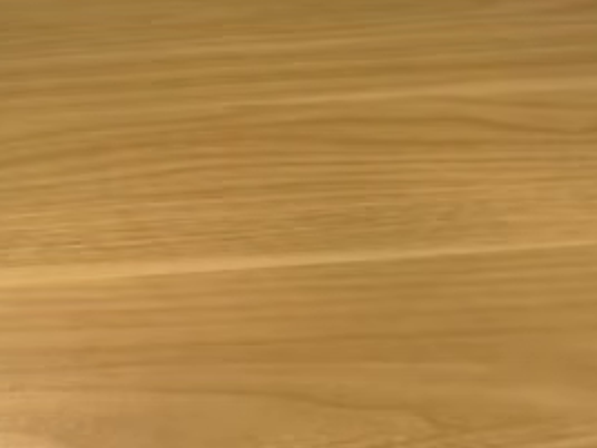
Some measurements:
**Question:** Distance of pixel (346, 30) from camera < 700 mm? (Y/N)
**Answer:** Y

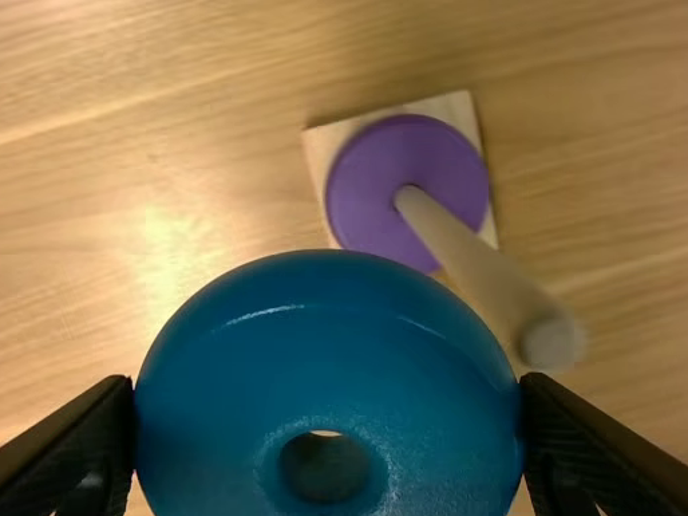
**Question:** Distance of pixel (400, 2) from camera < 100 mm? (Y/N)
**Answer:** N

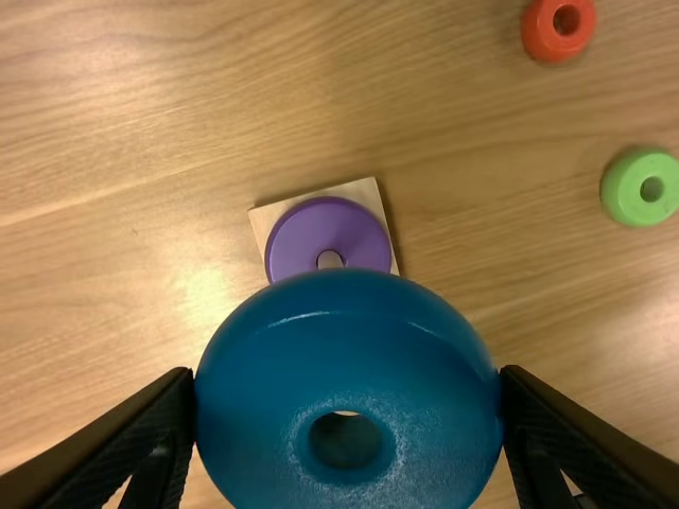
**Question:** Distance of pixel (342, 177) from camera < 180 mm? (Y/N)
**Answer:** N

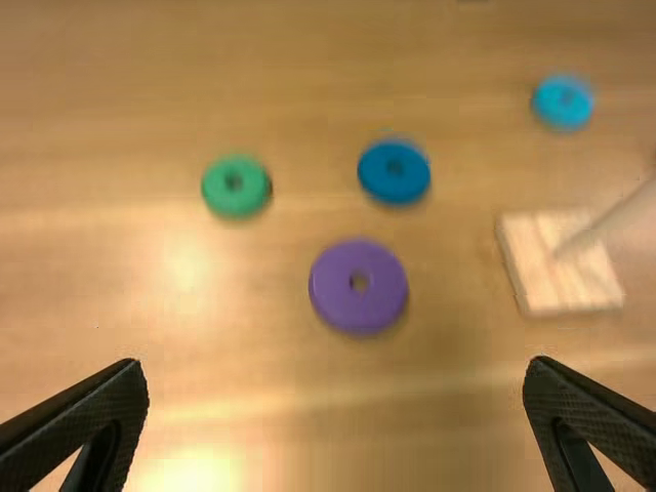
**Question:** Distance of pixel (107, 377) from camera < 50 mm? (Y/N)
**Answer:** N

